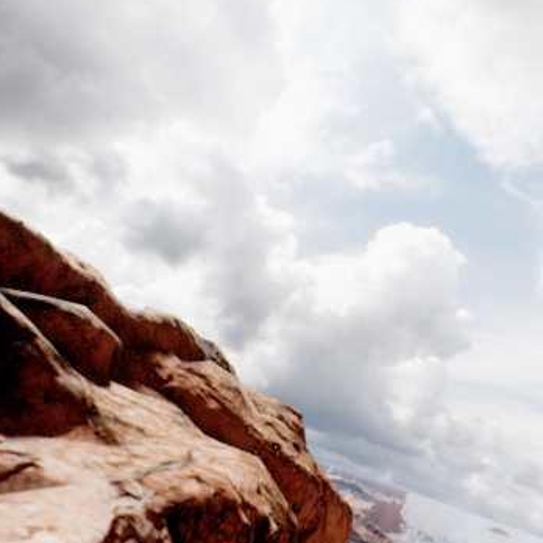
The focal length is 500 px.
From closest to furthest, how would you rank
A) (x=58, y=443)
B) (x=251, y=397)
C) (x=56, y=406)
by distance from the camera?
(x=58, y=443) → (x=56, y=406) → (x=251, y=397)

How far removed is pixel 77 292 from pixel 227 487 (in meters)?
15.0

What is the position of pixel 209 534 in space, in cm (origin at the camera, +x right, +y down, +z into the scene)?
(-213, 914, 1658)

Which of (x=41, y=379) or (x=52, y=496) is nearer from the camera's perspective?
(x=52, y=496)

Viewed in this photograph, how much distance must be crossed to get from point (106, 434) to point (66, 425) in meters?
1.68

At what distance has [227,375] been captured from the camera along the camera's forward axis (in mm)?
36569

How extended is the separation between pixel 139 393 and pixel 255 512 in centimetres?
1096

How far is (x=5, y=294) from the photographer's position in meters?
21.9

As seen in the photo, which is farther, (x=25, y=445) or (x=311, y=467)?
(x=311, y=467)

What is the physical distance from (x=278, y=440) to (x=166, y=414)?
37.2 feet

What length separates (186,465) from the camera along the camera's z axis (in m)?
19.2

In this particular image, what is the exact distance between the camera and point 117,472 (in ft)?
57.2

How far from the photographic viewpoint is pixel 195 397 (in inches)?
1216

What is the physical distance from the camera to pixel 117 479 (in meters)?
16.9

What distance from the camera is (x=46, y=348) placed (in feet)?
67.6

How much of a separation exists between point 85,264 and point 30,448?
2546cm

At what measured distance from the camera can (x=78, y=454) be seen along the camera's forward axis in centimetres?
1747

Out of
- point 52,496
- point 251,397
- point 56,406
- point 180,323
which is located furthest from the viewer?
point 251,397

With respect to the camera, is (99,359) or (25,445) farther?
(99,359)

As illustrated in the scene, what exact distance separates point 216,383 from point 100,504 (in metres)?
18.9

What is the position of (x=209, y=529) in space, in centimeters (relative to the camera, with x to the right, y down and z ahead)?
(-214, 904, 1669)

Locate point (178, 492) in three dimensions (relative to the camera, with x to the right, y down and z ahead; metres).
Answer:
(-3.31, 7.95, 17.23)

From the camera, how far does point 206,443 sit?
2353cm
